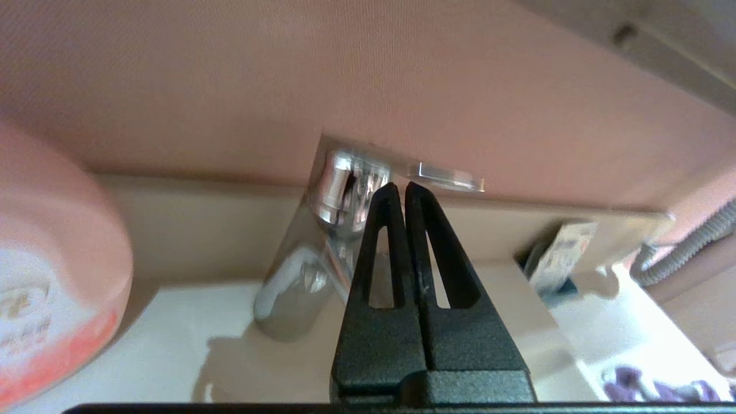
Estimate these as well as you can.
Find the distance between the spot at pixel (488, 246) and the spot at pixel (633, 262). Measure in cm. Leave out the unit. 35.2
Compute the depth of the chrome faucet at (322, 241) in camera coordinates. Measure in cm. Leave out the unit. 21.1
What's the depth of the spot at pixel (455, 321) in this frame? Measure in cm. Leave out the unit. 7.8
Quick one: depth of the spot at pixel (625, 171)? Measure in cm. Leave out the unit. 41.7
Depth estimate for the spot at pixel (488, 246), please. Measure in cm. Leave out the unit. 41.3
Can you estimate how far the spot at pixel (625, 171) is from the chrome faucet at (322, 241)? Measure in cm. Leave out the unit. 38.4
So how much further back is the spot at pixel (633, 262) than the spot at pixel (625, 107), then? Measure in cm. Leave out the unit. 27.1
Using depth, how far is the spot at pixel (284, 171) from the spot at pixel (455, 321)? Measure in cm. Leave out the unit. 20.0
